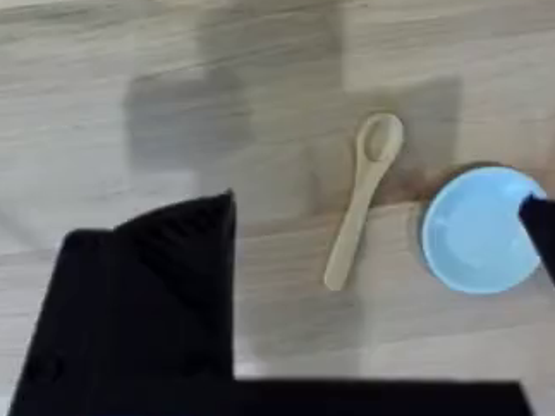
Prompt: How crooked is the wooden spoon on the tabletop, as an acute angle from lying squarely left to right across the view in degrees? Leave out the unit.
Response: 70

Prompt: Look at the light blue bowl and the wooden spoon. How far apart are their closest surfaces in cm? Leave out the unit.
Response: 3.1

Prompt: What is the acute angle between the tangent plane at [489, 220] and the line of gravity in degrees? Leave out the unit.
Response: 87

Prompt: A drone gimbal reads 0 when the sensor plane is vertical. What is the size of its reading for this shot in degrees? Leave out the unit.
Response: 71

